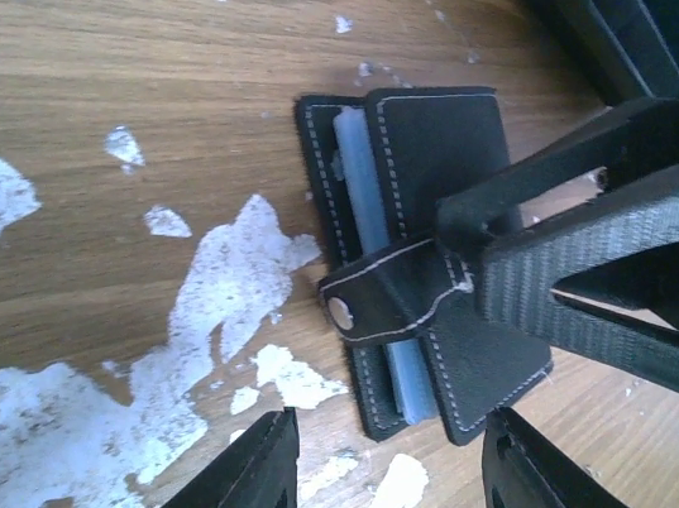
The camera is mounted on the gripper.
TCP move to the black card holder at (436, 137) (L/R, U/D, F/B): 1.4cm to the right, 4.2cm up, 7.8cm forward.
